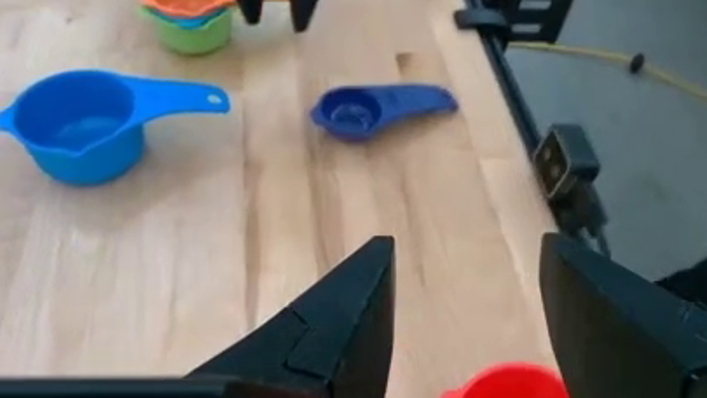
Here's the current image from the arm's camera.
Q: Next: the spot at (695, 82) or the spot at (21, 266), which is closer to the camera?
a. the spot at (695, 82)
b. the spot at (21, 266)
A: b
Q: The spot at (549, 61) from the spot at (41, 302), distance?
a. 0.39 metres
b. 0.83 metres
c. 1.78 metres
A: c
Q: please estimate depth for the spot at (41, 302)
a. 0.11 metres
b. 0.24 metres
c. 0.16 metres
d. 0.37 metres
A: d
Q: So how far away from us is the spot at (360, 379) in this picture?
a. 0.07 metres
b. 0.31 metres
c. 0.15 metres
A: a
